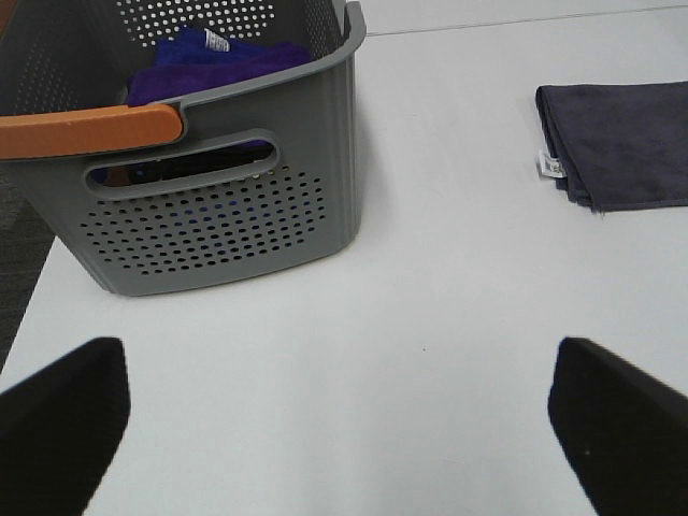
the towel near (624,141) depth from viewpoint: 0.50 m
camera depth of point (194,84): 0.50 m
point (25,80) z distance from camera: 0.41 m
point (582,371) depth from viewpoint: 0.11 m
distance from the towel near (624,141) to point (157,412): 0.46 m
